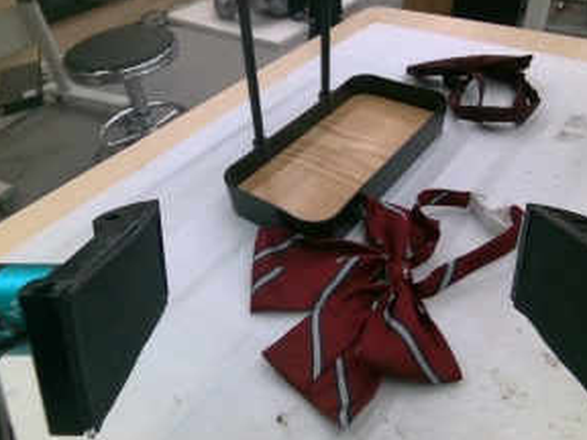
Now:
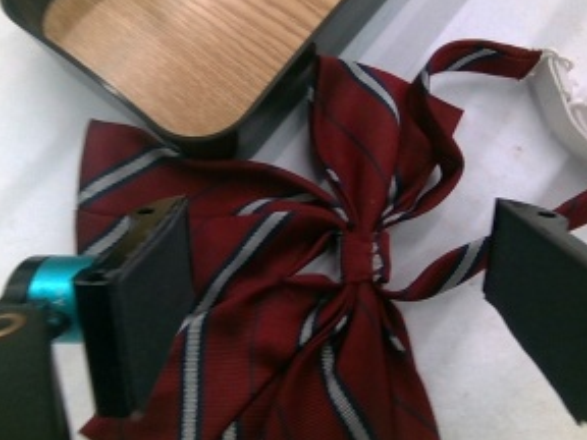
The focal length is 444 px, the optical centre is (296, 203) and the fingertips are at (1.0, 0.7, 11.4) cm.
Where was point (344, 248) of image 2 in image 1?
[389, 268]
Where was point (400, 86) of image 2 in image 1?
[407, 210]
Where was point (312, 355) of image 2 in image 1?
[379, 313]
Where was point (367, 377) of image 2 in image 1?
[409, 320]
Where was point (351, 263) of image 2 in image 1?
[393, 272]
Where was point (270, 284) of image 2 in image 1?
[353, 291]
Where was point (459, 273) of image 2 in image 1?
[447, 279]
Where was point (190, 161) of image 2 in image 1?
[310, 239]
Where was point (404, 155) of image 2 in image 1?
[413, 236]
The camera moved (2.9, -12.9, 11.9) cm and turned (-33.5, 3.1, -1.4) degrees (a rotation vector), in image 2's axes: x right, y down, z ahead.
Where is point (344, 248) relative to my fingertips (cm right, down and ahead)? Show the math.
Same point in image 1: (389, 268)
Lens distortion: small
Corrected for the turn = (389, 268) rotated by (33.5, -3.1, 1.4) degrees = (372, -3)
Shift in y = -3 - 248 = -251 px
Pixels from centre = -3 - 203 = -206 px
Depth = (focal length · move down - pixels from centre · move ahead) / shift = (444 · (-12.9) - (-206) · 11.9) / (-251) = (-5727.6 - (-2451.4)) / (-251) = -3276.2 / (-251) = 13.1 cm
Right of the camera = (x - centre x) · depth / focal length = (344 - 296) · 13.1 / 444 = 1.4 cm
Down from the camera = (y - centre y) · depth / focal length = (248 - 203) · 13.1 / 444 = 1.3 cm
Offset = (right, down, depth) - fingertips = (1.4, 1.3, 13.1) - (1.0, 0.7, 11.4) = (0.4, 0.6, 1.7) cm
Would closing now pinch that exact spot? maybe
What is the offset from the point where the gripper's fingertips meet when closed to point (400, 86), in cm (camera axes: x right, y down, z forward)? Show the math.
Same point in image 1: (407, 210)
Lens distortion: small
Corrected for the turn = (407, 210) rotated by (33.5, -3.1, 1.4) degrees = (402, -76)
Shift in y = -76 - 86 = -162 px
Pixels from centre = -76 - 203 = -279 px
Depth = (focal length · move down - pixels from centre · move ahead) / shift = (444 · (-12.9) - (-279) · 11.9) / (-162) = (-5727.6 - (-3320.1)) / (-162) = -2407.5 / (-162) = 14.9 cm
Right of the camera = (x - centre x) · depth / focal length = (400 - 296) · 14.9 / 444 = 3.5 cm
Down from the camera = (y - centre y) · depth / focal length = (86 - 203) · 14.9 / 444 = -3.9 cm
Offset = (right, down, depth) - fingertips = (3.5, -3.9, 14.9) - (1.0, 0.7, 11.4) = (2.5, -4.6, 3.5) cm
Would closing now pinch that exact spot? no
